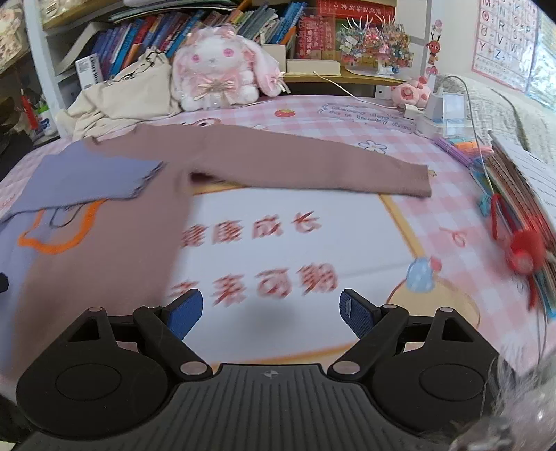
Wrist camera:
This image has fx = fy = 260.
Operator: From the camera, how far is the spot at (288,334)? Tell me briefly.
Robot: It's 16.6 centimeters away.
Operator: From the camera, how far is the brown sleeve at (313,163)? Tell me briefly.
Robot: It's 29.5 centimeters away.
Operator: From the camera, how far is the spot at (316,289)? Tell me briefly.
Robot: It's 18.9 centimeters away.
Operator: From the camera, how far is the spot at (338,145)? Tell me briefly.
Robot: It's 32.0 centimeters away.
Operator: From the camera, how far is the spot at (199,281)? Tell me briefly.
Robot: It's 19.7 centimeters away.
